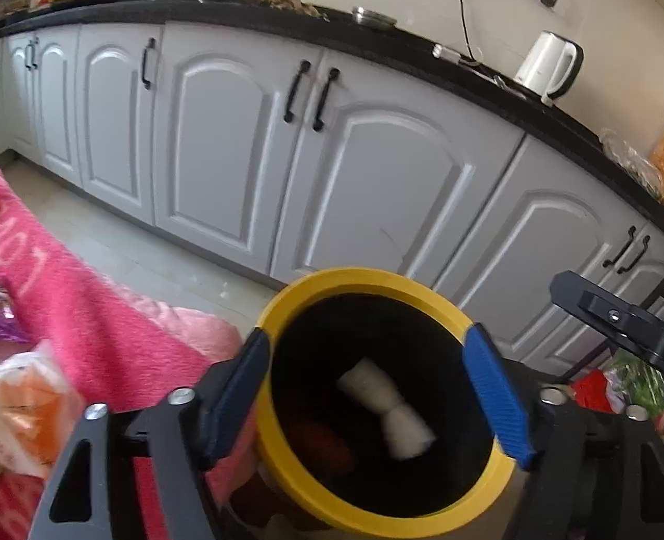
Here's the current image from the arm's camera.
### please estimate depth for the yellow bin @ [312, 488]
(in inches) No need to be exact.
7 in.

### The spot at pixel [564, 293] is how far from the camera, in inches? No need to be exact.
Roughly 5 in.

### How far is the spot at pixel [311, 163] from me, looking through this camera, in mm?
The camera is 621 mm from the spot at pixel [311, 163].

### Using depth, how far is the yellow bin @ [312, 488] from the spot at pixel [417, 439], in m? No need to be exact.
I get 0.22 m.

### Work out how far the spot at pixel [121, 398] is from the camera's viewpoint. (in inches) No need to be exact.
Looks like 6 in.

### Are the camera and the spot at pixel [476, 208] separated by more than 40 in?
No.

